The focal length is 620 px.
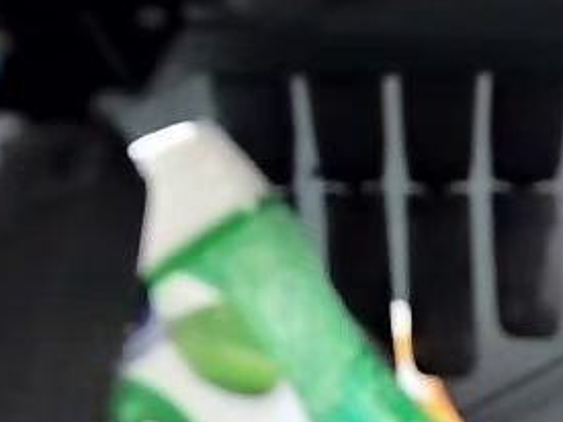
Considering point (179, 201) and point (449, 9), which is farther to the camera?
point (179, 201)

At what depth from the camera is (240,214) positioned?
0.10 m

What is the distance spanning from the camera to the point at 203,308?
0.10 metres

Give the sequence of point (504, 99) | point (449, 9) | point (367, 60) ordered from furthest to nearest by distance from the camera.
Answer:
point (504, 99) > point (367, 60) > point (449, 9)

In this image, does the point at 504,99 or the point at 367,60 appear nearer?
the point at 367,60

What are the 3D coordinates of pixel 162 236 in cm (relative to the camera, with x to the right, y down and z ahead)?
(-1.7, 0.4, 9.9)

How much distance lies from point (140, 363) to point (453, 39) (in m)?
0.07

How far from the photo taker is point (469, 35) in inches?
2.69

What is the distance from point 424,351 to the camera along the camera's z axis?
0.404ft

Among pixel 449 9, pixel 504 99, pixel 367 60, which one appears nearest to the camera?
pixel 449 9

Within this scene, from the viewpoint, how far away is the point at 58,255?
8.1 centimetres

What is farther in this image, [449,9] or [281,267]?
[281,267]

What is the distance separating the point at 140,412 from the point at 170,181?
0.04 meters

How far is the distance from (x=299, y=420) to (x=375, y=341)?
0.03m

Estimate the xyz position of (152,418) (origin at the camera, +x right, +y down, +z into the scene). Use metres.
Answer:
(-0.020, 0.033, 0.106)

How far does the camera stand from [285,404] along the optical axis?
0.337ft

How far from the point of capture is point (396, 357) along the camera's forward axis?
0.421ft

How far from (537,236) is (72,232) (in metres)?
0.09

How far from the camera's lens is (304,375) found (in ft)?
0.34

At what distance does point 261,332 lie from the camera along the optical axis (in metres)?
0.10

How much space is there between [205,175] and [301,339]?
3.0 cm

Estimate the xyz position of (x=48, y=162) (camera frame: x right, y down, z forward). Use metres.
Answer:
(-0.025, -0.005, 0.076)

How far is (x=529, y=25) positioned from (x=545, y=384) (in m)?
0.31
